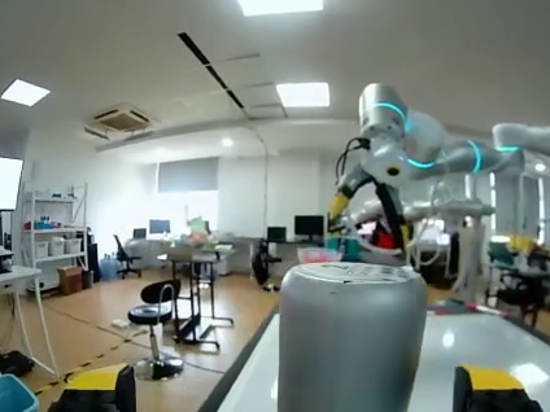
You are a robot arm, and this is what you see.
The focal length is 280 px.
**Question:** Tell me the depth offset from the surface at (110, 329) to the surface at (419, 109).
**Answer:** 1.09 m

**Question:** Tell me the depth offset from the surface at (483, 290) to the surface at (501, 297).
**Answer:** -0.58 m

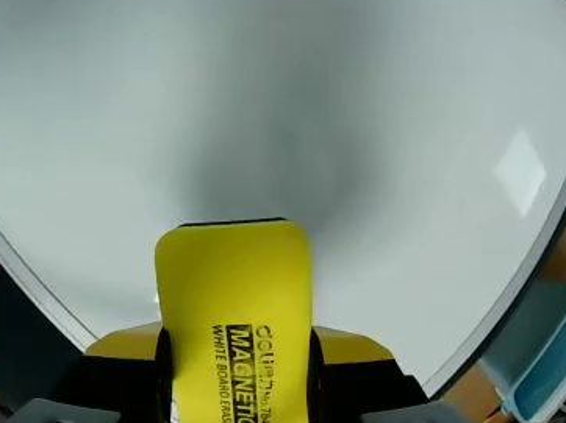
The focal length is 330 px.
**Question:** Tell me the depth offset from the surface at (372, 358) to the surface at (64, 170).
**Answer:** 0.07 m

